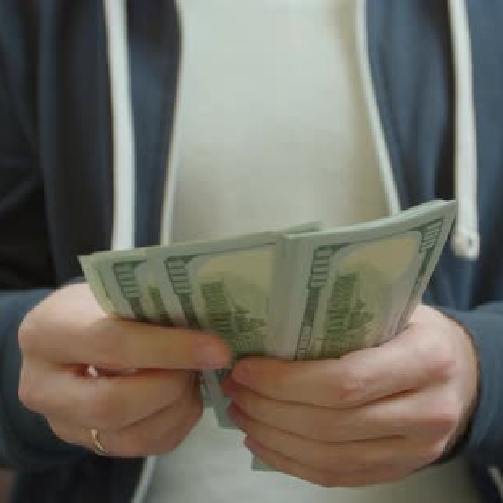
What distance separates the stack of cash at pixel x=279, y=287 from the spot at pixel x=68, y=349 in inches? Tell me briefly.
My estimate is 4.3 inches.
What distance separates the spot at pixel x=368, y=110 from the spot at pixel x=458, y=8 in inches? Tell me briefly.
My estimate is 3.2 inches.
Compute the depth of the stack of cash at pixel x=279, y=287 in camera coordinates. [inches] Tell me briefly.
Depth: 18.9 inches.
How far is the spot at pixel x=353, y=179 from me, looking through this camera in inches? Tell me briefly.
Roughly 27.5 inches from the viewpoint.
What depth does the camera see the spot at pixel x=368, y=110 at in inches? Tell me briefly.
About 27.6 inches.
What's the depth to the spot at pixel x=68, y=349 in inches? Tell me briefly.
Estimated at 20.7 inches.
